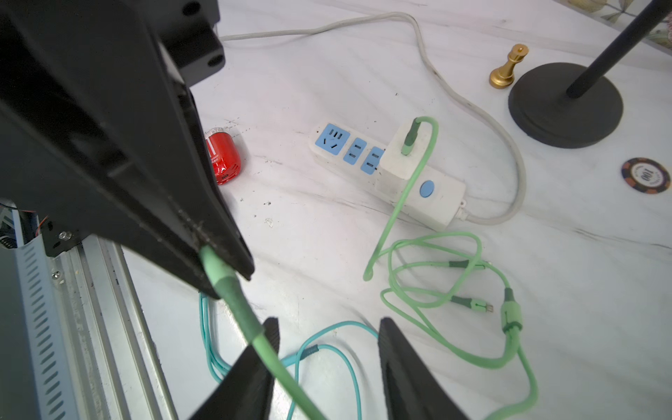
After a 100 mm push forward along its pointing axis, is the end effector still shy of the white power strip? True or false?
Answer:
True
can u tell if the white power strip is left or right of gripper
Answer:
Right
